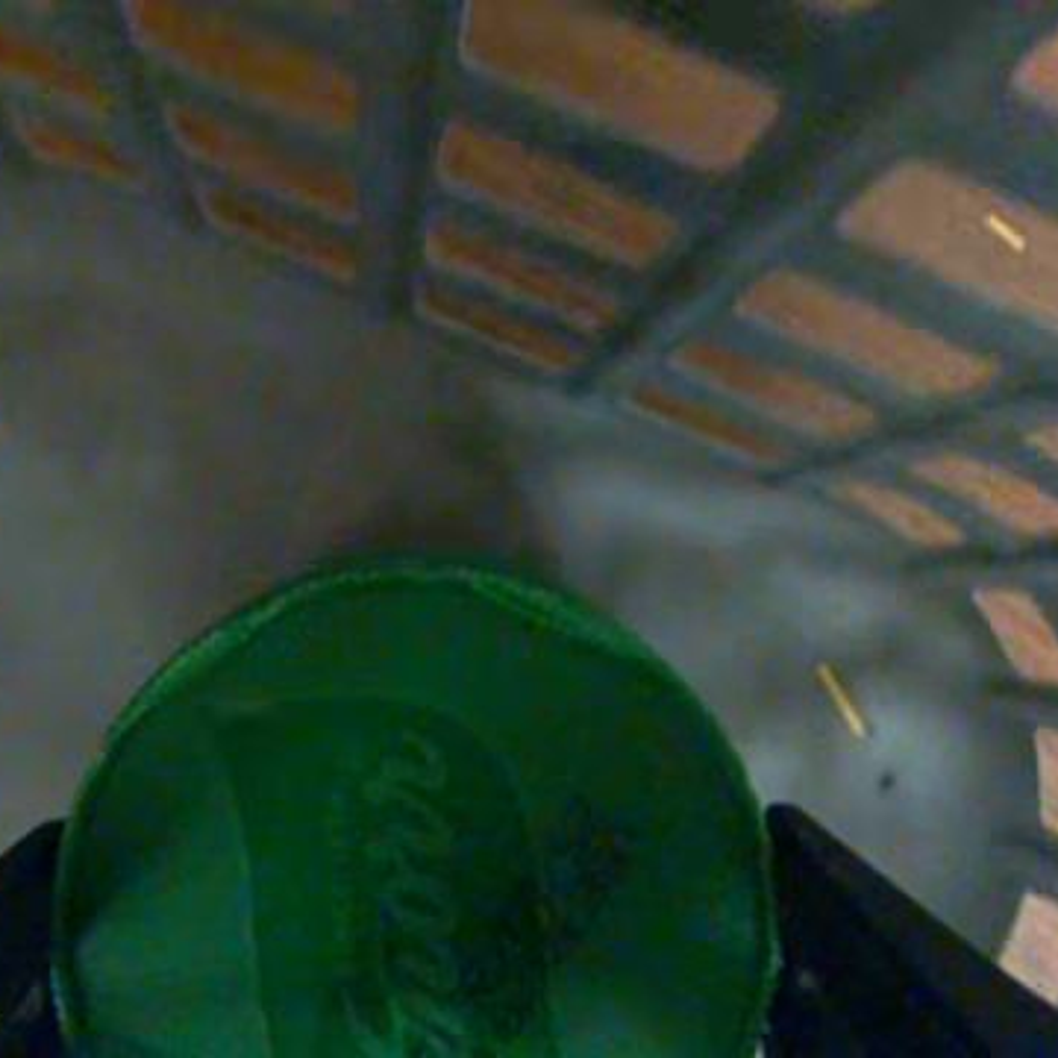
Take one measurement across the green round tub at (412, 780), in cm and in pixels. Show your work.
True span ~ 5.9 cm
Edge pixels: (74, 808), (759, 808)
Span in pixels = 759 - 74 = 685 px
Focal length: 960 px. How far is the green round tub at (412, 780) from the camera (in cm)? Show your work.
Distance from the camera = focal length * true span / span in pixels = 960 * 5.9 / 685 = 8.3 cm
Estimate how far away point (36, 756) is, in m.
0.169
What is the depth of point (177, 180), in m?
0.143
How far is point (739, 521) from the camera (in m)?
0.167
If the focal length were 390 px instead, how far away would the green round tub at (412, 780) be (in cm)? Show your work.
Distance from the camera = focal length * true span / span in pixels = 390 * 5.9 / 685 = 3.4 cm
